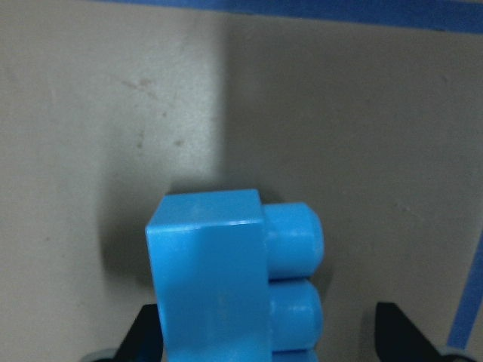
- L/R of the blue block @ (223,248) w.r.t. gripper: left
